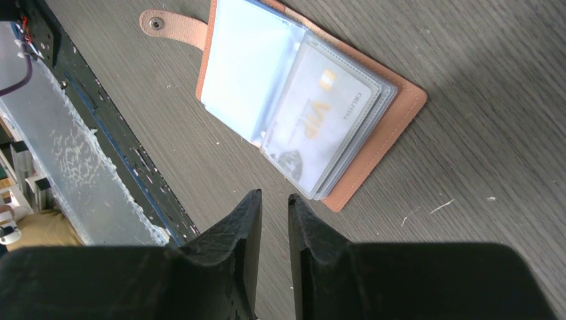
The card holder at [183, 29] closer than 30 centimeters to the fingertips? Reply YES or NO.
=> YES
